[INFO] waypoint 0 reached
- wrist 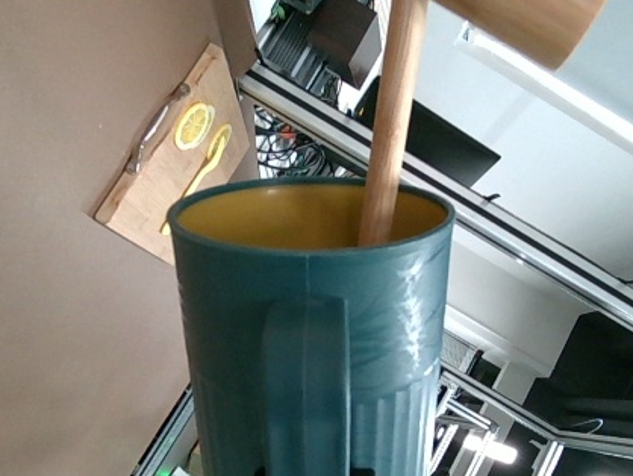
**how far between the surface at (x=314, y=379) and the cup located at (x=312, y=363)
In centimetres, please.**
0.4

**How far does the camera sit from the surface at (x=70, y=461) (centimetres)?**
109.3

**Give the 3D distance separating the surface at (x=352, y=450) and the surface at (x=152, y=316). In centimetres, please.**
96.9

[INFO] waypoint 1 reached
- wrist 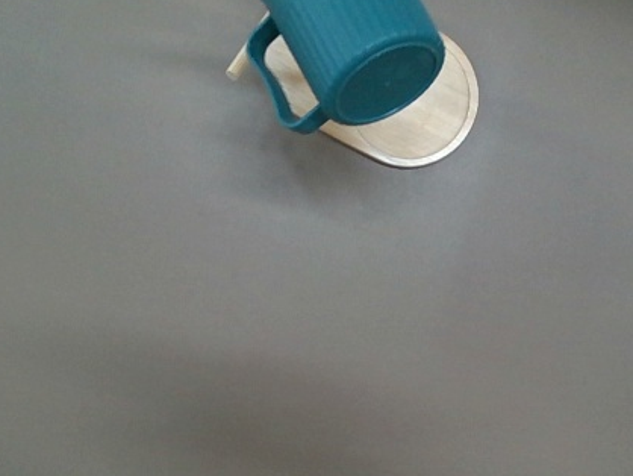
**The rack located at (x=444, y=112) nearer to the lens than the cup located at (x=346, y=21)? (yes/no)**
No.

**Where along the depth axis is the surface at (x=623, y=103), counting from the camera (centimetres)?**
58.5

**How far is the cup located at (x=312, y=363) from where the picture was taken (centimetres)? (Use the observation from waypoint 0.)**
12.4

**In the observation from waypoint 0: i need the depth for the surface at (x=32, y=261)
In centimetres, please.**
58.4

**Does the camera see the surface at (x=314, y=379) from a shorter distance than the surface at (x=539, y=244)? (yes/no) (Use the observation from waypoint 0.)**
Yes.

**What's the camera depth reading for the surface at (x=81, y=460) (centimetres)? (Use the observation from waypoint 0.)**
115.8

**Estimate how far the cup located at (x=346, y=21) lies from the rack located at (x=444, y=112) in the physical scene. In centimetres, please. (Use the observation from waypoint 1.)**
28.8

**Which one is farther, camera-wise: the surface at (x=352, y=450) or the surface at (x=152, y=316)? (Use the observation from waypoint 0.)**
surface at (x=152, y=316)

